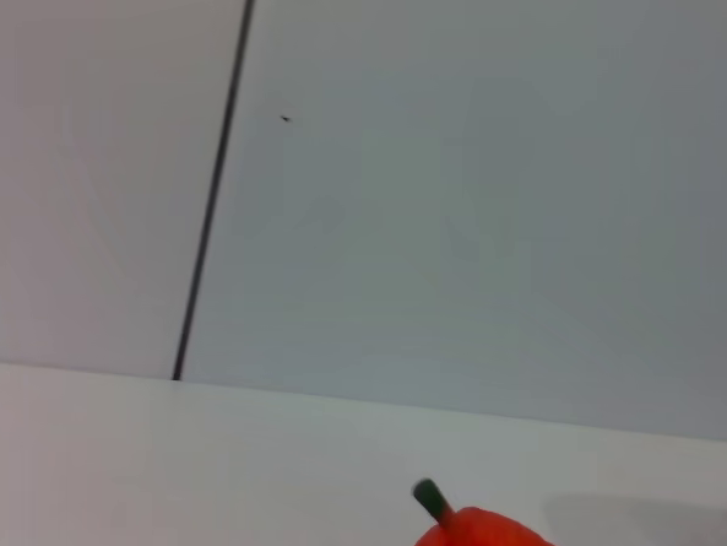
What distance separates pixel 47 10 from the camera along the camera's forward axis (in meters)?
0.30

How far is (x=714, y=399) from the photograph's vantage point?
49.0cm

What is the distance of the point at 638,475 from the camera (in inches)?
17.12

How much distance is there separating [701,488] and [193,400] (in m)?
0.29

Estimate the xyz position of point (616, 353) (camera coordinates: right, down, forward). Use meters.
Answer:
(0.153, 0.049, 0.458)

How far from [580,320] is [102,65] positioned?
0.959ft

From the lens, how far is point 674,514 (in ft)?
1.32

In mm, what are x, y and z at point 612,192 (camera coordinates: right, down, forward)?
(135, -44, 412)

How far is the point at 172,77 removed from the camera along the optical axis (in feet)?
1.08

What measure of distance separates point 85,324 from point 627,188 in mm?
294

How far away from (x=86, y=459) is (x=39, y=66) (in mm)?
165

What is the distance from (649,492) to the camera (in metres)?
0.42

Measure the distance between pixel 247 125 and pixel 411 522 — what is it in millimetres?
196

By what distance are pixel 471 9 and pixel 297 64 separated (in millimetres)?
88

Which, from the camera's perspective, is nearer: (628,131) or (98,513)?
(98,513)

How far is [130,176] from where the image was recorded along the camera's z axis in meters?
0.34

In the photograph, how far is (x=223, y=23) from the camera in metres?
0.33

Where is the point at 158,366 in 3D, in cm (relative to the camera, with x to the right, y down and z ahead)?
(-10.8, 4.9, 39.3)

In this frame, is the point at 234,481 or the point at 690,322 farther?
the point at 690,322

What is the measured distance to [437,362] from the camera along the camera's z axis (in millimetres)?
431

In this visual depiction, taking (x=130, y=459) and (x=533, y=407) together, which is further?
(x=533, y=407)
